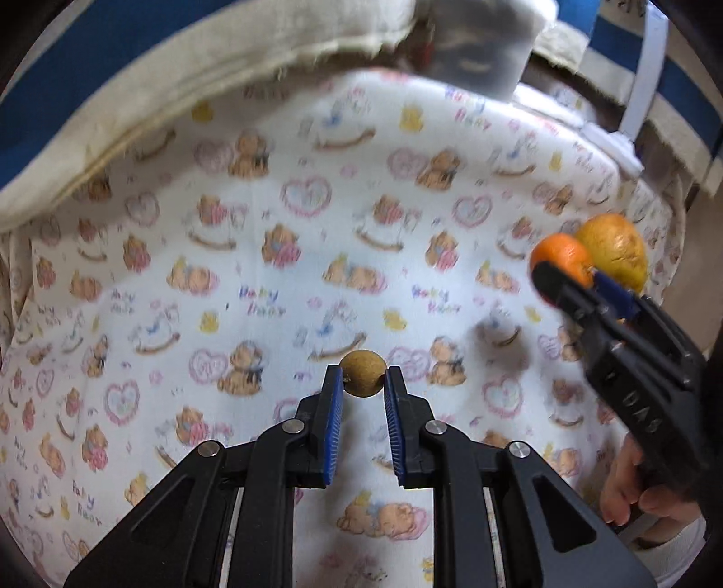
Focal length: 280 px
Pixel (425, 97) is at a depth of 134 mm.
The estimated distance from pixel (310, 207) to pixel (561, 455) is 261 mm.
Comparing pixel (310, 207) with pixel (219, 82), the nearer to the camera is pixel (219, 82).
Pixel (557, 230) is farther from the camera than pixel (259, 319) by 44 mm.
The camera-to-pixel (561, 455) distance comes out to 138 mm.
